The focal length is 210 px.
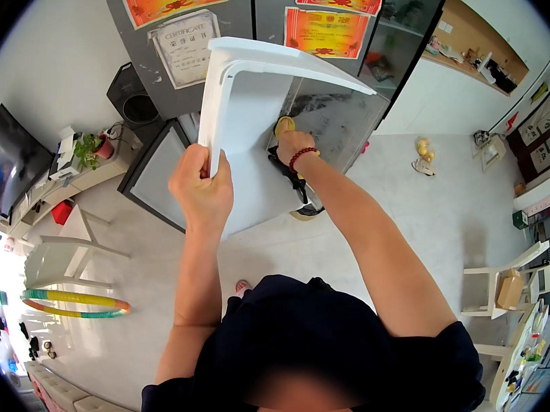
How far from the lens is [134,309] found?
1.26m

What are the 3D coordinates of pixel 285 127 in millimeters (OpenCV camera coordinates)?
(26, -193, 497)

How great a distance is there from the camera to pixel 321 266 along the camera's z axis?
1.35 m

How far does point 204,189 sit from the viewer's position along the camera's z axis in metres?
0.23

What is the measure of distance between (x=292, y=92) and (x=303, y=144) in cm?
15.1

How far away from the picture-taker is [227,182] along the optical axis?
0.787 ft

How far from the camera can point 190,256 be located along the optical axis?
259mm

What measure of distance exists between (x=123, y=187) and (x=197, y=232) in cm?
64.9

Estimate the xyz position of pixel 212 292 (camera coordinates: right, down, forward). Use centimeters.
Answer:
(-9.2, 12.6, 28.3)

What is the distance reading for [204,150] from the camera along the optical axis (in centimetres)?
21.1

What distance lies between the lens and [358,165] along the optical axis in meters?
1.66

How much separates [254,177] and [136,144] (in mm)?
1502

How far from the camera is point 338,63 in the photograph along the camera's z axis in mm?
619

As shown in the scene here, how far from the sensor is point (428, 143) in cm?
163.9

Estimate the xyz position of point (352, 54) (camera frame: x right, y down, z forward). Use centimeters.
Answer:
(28.6, -57.1, 60.4)
